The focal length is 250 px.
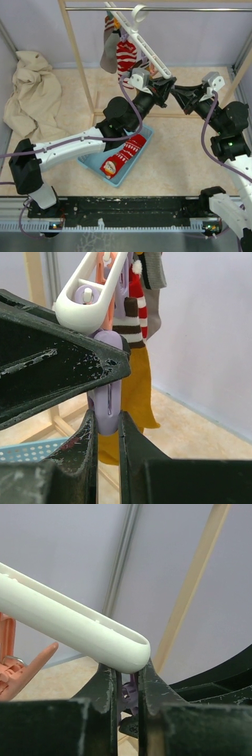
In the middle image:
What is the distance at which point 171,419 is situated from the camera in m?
0.669

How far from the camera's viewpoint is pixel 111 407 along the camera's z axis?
0.430 feet

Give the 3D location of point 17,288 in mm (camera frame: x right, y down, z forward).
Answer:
(-371, -306, 830)

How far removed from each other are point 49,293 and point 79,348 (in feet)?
2.998

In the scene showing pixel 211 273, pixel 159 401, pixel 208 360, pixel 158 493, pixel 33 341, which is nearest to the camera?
pixel 158 493

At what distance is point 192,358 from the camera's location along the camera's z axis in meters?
0.679

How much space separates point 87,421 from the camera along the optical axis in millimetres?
119

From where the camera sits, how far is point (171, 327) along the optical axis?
2.249 feet

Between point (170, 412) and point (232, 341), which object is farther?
point (170, 412)

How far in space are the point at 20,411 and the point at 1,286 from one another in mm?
819

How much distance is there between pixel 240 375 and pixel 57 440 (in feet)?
1.494

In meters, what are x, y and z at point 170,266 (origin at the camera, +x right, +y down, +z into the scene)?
(0.110, -0.276, 0.615)

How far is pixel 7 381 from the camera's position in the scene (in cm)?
11.2

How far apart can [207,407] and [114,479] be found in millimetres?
347

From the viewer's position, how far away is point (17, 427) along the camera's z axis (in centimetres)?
60.9

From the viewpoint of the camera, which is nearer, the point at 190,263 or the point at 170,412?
the point at 190,263

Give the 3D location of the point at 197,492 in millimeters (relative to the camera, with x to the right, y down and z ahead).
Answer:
(9, 15, 31)

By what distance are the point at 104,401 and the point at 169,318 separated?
1.938 ft

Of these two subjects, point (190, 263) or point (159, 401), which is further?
point (159, 401)

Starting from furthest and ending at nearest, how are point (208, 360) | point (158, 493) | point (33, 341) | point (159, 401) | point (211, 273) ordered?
point (159, 401) → point (208, 360) → point (211, 273) → point (33, 341) → point (158, 493)

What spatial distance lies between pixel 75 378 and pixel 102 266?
3.12 inches

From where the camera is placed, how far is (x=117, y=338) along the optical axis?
4.97 inches

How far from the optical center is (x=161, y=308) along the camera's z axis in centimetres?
68.1
